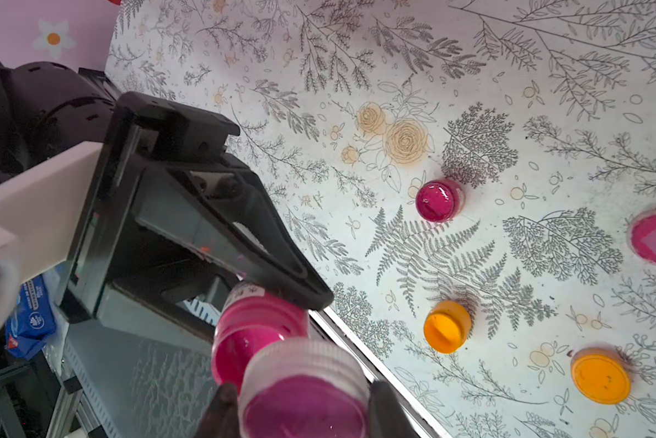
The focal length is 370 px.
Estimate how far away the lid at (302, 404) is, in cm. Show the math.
Real size ≈ 3.0 cm
Edges: (239, 404), (367, 404)
Apparent size = 367 - 239 = 128 px
Distance = focal length · real size / apparent size = 370 · 3.0 / 128 = 8.7 cm
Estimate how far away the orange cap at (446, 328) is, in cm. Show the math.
Real size ≈ 4.1 cm
Edges: (432, 346), (464, 307)
Apparent size = √((464 - 432)² + (346 - 307)²) = 50 px
Distance = focal length · real size / apparent size = 370 · 4.1 / 50 = 30.3 cm
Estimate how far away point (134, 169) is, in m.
0.144
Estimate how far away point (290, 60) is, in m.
0.407
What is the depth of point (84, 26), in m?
0.629
